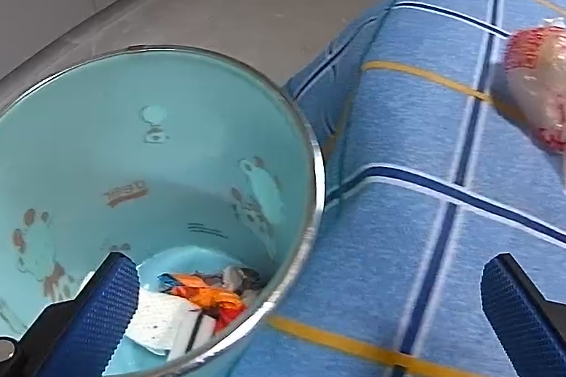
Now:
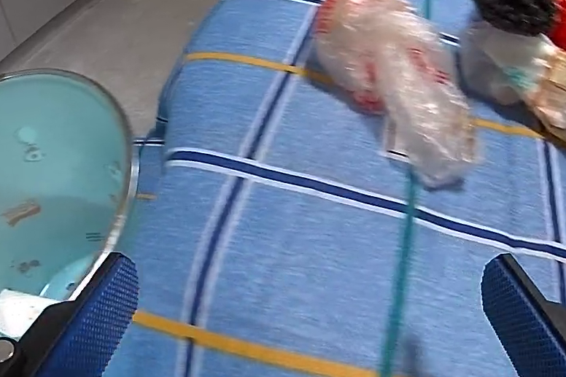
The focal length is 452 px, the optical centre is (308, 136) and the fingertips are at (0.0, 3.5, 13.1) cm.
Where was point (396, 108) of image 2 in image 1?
out of view
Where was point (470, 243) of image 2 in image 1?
out of view
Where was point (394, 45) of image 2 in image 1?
out of view
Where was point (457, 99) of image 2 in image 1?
out of view
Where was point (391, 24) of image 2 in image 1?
out of view
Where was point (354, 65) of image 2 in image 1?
[551, 105]
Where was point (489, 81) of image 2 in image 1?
out of view
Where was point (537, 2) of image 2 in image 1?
out of view
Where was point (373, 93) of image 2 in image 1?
[563, 134]
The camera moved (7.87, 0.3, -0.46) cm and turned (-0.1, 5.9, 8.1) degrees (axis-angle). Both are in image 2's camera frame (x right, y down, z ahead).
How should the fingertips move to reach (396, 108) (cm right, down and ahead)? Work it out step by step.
In image 1: out of view, so can't triangulate
Estimated depth ≈ 21.3 cm
Right of the camera = (x − centre x) × depth ÷ focal length = (396 − 308) × 21.3 ÷ 452 = 4.1 cm
Down from the camera = (y − centre y) × depth ÷ focal length = (108 − 136) × 21.3 ÷ 452 = -1.3 cm
From the fingertips = (right, down, depth) − fingertips = (4.1, -1.3, 21.3) − (0.0, 3.5, 13.1) = (4.1, -4.8, 8.2) cm
If I closed now, would that point be between the fingertips? no
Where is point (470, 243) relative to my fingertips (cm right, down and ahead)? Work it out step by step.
In image 1: out of view, so can't triangulate
Estimated depth ≈ 18.9 cm
Right of the camera ≈ 7.3 cm
Down from the camera ≈ 4.8 cm
From the fingertips = (right, down, depth) − fingertips = (7.3, 4.8, 18.9) − (0.0, 3.5, 13.1) = (7.3, 1.3, 5.8) cm
If I closed now, would that point be between the fingertips? no
